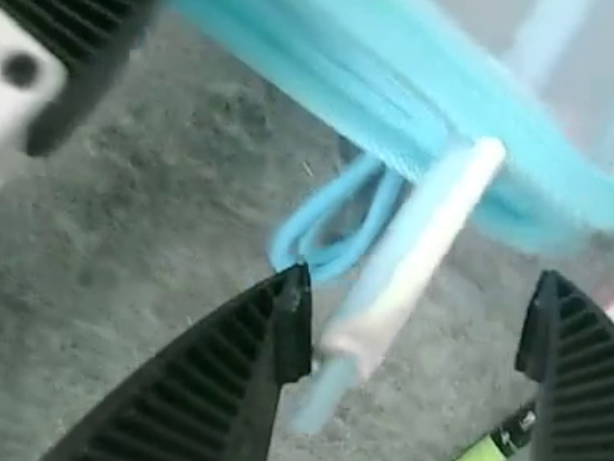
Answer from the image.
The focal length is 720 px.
How far does the camera sit from point (264, 18)? (Unit: millimeters) No need to be exact. Digits only.
=> 165
Say the depth of point (259, 311). (Unit: millimeters) No need to be exact. Digits only.
=> 121
Tell me the distance between point (507, 389) and point (264, 18). (Unit: millimeters) No need to be exact. Digits only.
=> 157
Estimate depth: point (507, 389). (Unit: millimeters) No need to be exact. Digits only.
=> 251
I want to know how far point (31, 428) is from the camera. (Unit: millimeters) No need to be exact. Digits only.
=> 263
Tell me the distance from the viewpoint to point (130, 359). (Unit: millimeters) No need to be exact. Digits only.
=> 256
How far from the camera would you say point (135, 68) is? (Unit: millimeters) No need to be exact. Digits only.
=> 235
